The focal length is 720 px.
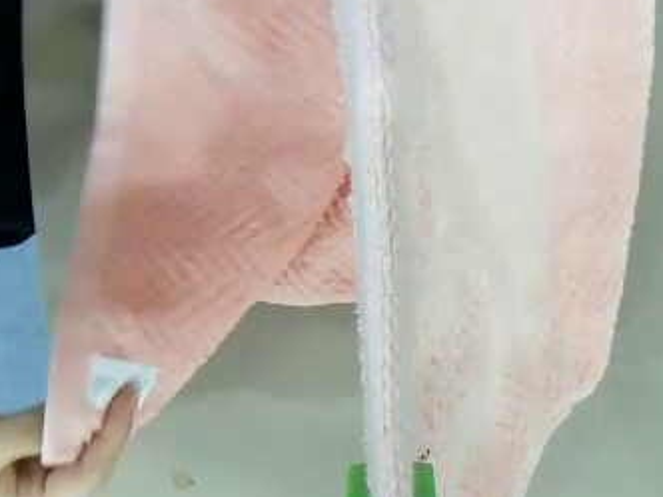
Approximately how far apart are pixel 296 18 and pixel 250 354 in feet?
0.75

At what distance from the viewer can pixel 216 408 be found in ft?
1.68

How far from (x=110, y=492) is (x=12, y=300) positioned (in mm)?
1169

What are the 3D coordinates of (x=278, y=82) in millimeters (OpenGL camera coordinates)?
(-31, 95, -408)

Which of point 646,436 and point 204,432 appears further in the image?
point 204,432

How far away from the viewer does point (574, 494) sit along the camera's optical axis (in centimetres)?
46.5

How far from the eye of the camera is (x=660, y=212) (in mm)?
416

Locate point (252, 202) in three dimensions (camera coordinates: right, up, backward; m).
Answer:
(-0.046, 0.027, -0.416)

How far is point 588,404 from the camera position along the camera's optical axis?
45.0 cm

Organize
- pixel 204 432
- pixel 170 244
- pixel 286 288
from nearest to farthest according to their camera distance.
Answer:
pixel 170 244
pixel 286 288
pixel 204 432

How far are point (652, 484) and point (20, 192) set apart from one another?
514 millimetres

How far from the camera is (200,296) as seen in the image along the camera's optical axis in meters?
0.41

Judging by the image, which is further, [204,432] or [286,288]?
[204,432]

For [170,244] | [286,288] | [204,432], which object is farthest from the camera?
[204,432]

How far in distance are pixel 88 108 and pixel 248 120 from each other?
14.6 centimetres

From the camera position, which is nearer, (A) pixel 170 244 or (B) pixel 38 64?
(A) pixel 170 244

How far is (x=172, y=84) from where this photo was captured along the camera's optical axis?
40.9cm

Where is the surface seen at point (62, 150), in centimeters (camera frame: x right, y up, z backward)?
(-19.4, 7.3, -49.9)

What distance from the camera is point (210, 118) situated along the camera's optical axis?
16.27 inches

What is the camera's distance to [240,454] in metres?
0.52

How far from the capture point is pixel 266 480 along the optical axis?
51.6 centimetres

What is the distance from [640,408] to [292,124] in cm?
28.9

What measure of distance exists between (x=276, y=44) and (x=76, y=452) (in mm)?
249
